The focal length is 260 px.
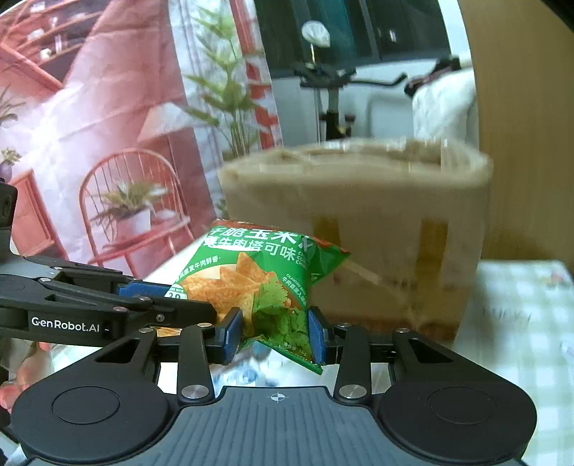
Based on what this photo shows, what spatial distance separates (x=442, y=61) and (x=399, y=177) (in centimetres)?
86.4

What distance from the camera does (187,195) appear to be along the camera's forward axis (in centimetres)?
103.5

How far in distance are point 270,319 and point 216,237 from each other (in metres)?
0.062

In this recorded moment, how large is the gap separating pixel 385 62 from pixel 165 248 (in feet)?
4.779

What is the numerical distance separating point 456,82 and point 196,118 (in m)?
0.926

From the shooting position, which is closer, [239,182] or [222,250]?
[222,250]

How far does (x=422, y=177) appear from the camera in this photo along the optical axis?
8.01 inches

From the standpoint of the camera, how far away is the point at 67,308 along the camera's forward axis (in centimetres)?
8.4

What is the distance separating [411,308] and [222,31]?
3.912 ft

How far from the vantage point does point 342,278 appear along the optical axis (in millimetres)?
303

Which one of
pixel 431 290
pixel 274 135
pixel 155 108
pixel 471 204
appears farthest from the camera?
pixel 274 135

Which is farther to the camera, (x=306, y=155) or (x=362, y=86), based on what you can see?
(x=362, y=86)

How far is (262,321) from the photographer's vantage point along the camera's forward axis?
14.3cm

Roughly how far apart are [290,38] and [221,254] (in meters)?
1.955

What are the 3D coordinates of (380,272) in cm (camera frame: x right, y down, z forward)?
(11.3, 2.4, 27.6)

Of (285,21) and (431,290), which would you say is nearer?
(431,290)

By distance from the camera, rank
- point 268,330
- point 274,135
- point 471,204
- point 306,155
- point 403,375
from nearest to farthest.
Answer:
point 403,375 < point 268,330 < point 471,204 < point 306,155 < point 274,135

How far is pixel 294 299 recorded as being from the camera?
0.476 feet

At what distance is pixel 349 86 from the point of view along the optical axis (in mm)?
1310

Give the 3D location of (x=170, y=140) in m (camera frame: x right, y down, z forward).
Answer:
(-0.406, -0.422, 0.917)

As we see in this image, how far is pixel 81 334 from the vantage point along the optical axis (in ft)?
0.289

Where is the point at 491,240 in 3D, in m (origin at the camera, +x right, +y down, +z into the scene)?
(0.527, -0.024, 0.501)

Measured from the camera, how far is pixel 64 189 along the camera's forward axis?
0.743 metres
